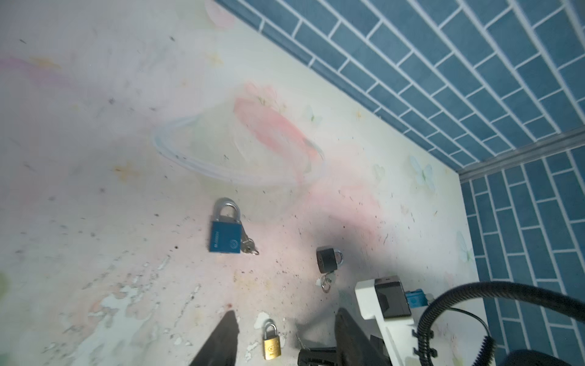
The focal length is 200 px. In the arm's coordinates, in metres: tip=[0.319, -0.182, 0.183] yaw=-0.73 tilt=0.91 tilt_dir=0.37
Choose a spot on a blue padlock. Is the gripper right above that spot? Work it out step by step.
Blue padlock: pixel (225, 235)
Spot straight below the gripper: (205, 291)
Offset right in the picture ≈ 0.014 m
Offset up in the picture ≈ 0.059 m
Picture right, in the arm's axes = (cos(yaw), sin(yaw)) = (cos(-0.73), sin(-0.73)) = (0.745, -0.667)
Picture up, in the arm's axes = (-sin(yaw), cos(yaw)) = (0.667, 0.745)
Move = offset right × picture right + offset up × picture up = 0.014 × (0.745, -0.667) + 0.059 × (0.667, 0.745) = (0.050, 0.035) m
Target = tip + move = (0.319, -0.182) + (0.050, 0.035) = (0.369, -0.147) m
Distance to move = √(0.050² + 0.035²) = 0.061 m
Lined up (within 0.02 m)? 0.061 ≥ 0.02, so no
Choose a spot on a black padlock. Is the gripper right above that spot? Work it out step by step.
Black padlock: pixel (327, 259)
Spot straight below the gripper: (205, 291)
Offset right in the picture ≈ 0.174 m
Offset up in the picture ≈ 0.036 m
Picture right, in the arm's axes = (cos(yaw), sin(yaw)) = (cos(-0.73), sin(-0.73)) = (0.745, -0.667)
Picture up, in the arm's axes = (-sin(yaw), cos(yaw)) = (0.667, 0.745)
Move = offset right × picture right + offset up × picture up = 0.174 × (0.745, -0.667) + 0.036 × (0.667, 0.745) = (0.154, -0.089) m
Target = tip + move = (0.319, -0.182) + (0.154, -0.089) = (0.473, -0.271) m
Distance to move = √(0.154² + (-0.089)²) = 0.178 m
Lined up (within 0.02 m)? 0.178 ≥ 0.02, so no
